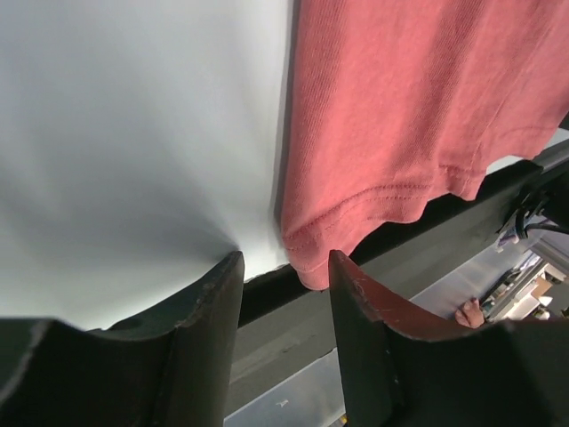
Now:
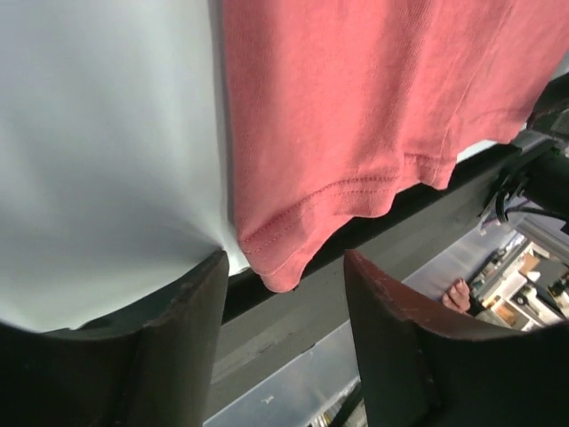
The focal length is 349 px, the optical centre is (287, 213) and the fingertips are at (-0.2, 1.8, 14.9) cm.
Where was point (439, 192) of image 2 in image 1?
[466, 203]
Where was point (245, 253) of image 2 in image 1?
[288, 249]
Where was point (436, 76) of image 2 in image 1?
[472, 92]
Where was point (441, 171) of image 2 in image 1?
[471, 182]
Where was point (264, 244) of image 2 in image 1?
[306, 242]
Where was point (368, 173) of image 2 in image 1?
[403, 181]
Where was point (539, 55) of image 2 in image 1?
[568, 76]
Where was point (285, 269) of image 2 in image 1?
[323, 268]
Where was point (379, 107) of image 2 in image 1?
[419, 118]
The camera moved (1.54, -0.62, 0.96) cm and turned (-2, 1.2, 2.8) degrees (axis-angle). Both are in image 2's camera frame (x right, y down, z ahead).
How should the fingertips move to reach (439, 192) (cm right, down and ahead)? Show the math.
Same point in image 1: (466, 203)
Lens distortion: small, but there's too little parallax to triangulate reliably
Depth ≈ 29.2 cm
Right of the camera = (x − centre x) × depth ÷ focal length = (439 − 287) × 29.2 ÷ 349 = 12.7 cm
Down from the camera = (y − centre y) × depth ÷ focal length = (192 − 213) × 29.2 ÷ 349 = -1.8 cm
From the fingertips = (right, down, depth) − fingertips = (12.7, -1.8, 29.2) − (-0.2, 1.8, 14.9) = (12.9, -3.6, 14.3) cm
Between the fingers? no
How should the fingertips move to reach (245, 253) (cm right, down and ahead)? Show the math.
Same point in image 1: (288, 249)
Lens distortion: small
Corrected for the turn = (288, 249) rotated by (2, -1.2, -2.8) degrees = (282, 237)
Shift in x = 282 − 245 = 37 px
Pixels from centre = 282 − 287 = -5 px
Depth = (focal length × move right − pixels from centre × move ahead) ÷ shift = (349 × 1.54 − (-5) × 0.96) ÷ 37 = (537.46 − (-4.8)) ÷ 37 = 542.26 ÷ 37 = 14.7 cm
Right of the camera = (x − centre x) × depth ÷ focal length = (245 − 287) × 14.7 ÷ 349 = -1.8 cm
Down from the camera = (y − centre y) × depth ÷ focal length = (253 − 213) × 14.7 ÷ 349 = 1.7 cm
From the fingertips = (right, down, depth) − fingertips = (-1.8, 1.7, 14.7) − (-0.2, 1.8, 14.9) = (-1.6, -0.1, -0.2) cm
Between the fingers? yes
